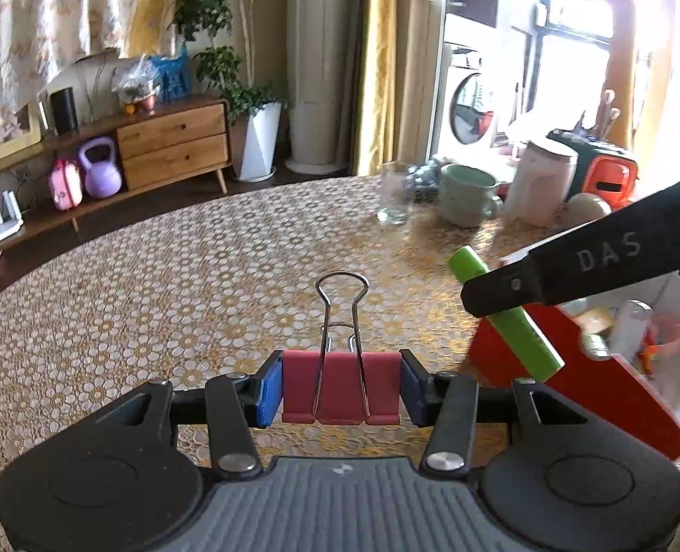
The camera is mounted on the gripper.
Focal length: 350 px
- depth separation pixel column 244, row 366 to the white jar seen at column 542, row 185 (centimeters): 17.8
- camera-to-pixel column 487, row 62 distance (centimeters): 172.6
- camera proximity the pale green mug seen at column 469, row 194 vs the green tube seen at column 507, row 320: green tube
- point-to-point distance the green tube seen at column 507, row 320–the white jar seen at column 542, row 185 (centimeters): 43.7
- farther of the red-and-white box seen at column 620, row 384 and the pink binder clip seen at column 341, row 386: red-and-white box
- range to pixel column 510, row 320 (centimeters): 14.5
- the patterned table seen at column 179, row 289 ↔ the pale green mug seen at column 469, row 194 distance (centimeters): 39.0
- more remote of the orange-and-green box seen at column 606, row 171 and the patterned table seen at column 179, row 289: orange-and-green box
